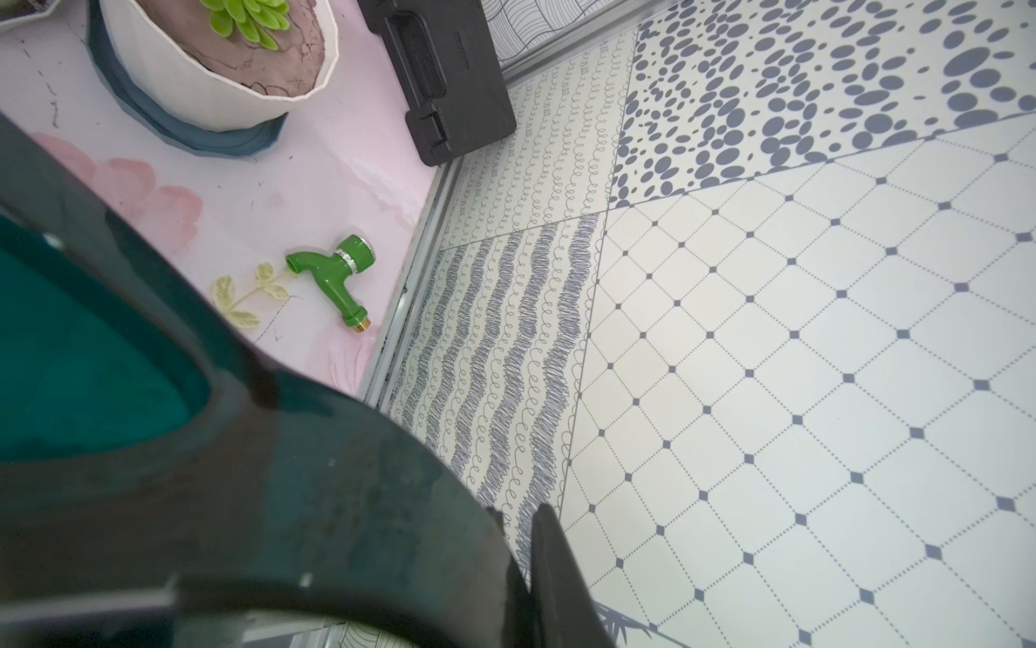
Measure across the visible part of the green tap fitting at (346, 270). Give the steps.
Physical span ≈ 7.0 cm
Endpoints: (324, 293), (370, 247)
Span in pixels = √((370 − 324)² + (293 − 247)²) = 65 px
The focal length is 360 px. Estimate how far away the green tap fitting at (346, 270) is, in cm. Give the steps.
Distance from the camera = focal length × physical span / span in pixels = 360 × 7.0 / 65 = 38.8 cm
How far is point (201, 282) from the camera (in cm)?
33.1
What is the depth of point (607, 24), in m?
0.56
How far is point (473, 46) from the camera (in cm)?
53.3
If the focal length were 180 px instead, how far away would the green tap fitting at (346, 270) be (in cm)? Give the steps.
Distance from the camera = focal length × physical span / span in pixels = 180 × 7.0 / 65 = 19.4 cm
